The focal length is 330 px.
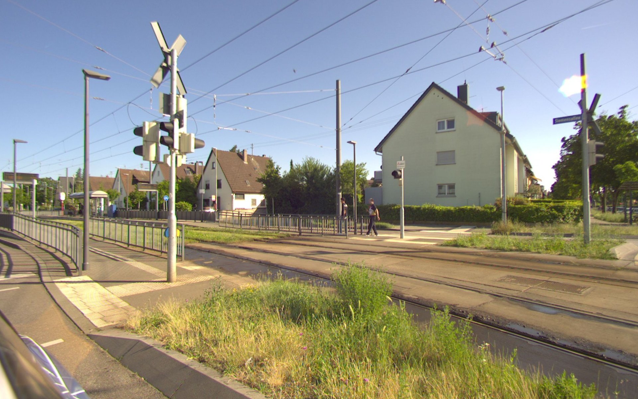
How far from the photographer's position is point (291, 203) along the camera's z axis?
34864 millimetres

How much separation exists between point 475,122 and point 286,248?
22618 millimetres

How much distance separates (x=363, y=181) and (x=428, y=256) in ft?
50.1

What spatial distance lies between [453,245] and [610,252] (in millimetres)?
4064

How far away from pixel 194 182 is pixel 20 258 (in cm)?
4943

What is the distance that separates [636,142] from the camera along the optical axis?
34322mm

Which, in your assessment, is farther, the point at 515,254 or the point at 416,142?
the point at 416,142

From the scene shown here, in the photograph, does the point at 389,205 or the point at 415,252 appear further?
the point at 389,205

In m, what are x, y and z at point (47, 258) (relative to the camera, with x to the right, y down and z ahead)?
(-7.75, 1.64, 9.36)

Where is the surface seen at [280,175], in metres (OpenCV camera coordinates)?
(-3.49, -2.13, 30.05)

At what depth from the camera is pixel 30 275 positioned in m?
7.30

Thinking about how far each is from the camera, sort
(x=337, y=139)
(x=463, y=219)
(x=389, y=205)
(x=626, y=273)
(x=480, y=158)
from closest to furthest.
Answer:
(x=626, y=273), (x=463, y=219), (x=337, y=139), (x=480, y=158), (x=389, y=205)

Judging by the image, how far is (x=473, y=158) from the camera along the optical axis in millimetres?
27544

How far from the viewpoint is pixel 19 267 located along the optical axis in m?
8.33

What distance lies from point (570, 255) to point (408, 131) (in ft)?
75.6

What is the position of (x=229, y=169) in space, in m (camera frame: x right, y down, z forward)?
(-13.54, -4.36, 49.85)

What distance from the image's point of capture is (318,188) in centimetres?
3029

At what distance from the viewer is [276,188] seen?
2971cm

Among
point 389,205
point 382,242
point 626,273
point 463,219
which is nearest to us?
point 626,273

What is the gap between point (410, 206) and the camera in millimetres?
30515

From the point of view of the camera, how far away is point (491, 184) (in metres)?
26.8

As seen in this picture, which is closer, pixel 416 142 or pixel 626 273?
pixel 626 273

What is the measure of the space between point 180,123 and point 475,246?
31.8 feet
